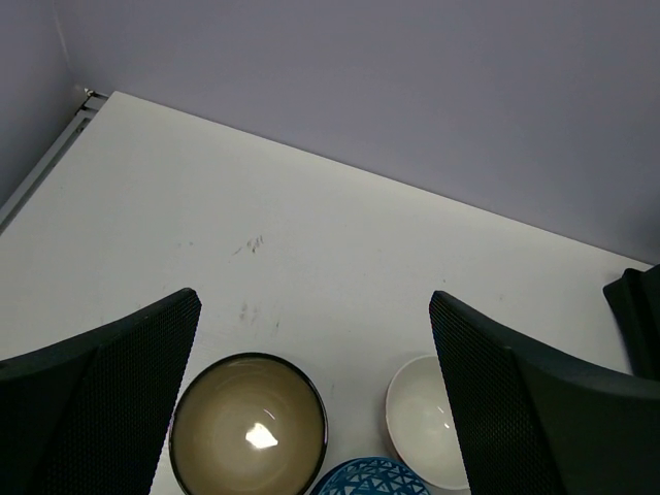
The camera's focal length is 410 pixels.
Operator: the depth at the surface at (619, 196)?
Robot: 54.1 centimeters
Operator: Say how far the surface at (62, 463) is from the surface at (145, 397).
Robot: 3.3 centimeters
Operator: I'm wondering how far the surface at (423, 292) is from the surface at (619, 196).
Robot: 30.6 centimeters
